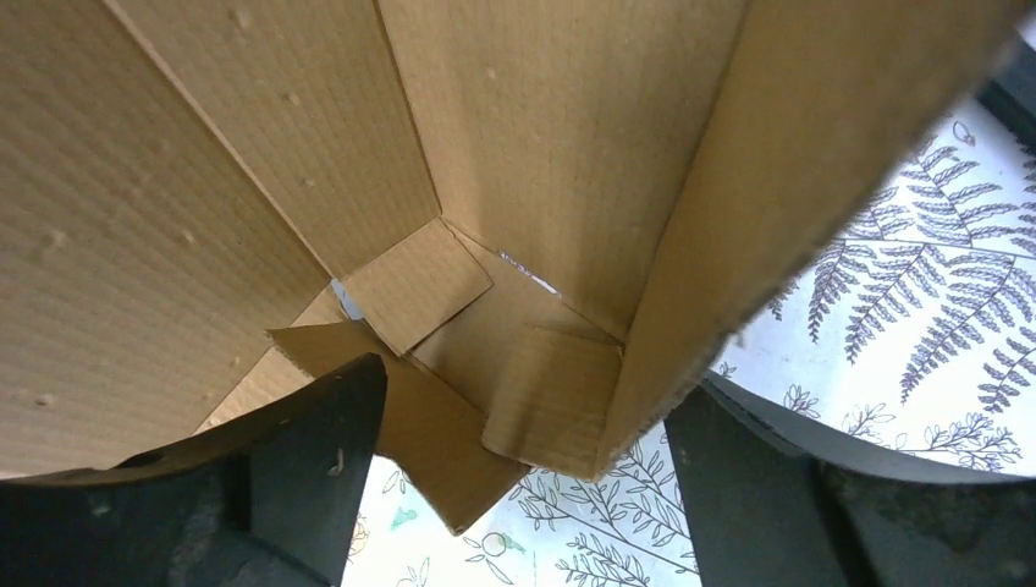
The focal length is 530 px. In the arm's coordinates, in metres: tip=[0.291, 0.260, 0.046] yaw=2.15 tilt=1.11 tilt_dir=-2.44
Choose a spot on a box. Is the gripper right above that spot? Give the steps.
Box: at (451, 153)
Spot straight below the gripper: (538, 371)
Gap right in the picture ≈ -0.021 m
Gap up in the picture ≈ 0.064 m
Picture right, in the arm's axes = (cos(yaw), sin(yaw)) = (cos(2.15), sin(2.15)) = (-0.547, 0.837)
Picture up, in the arm's axes = (-sin(yaw), cos(yaw)) = (-0.837, -0.547)
Move = gap right × picture right + gap up × picture up = -0.021 × (-0.547, 0.837) + 0.064 × (-0.837, -0.547) = (-0.042, -0.053) m
New position = tip + move = (0.291, 0.260) + (-0.042, -0.053) = (0.249, 0.207) m
Distance to move = √((-0.042)² + (-0.053)²) = 0.068 m
Lined up (within 0.02 m)? 0.068 ≥ 0.02, so no
